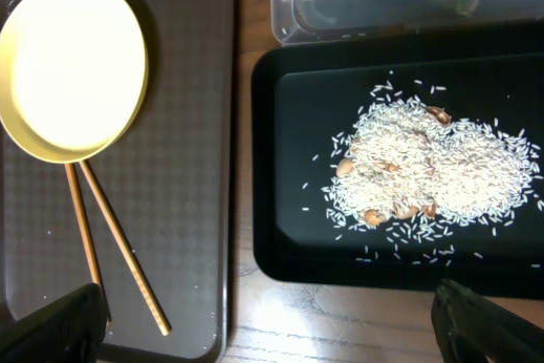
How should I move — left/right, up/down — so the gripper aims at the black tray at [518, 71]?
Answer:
7.6 in right, 1.8 in up
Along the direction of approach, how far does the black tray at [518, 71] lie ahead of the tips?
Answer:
7.8 in
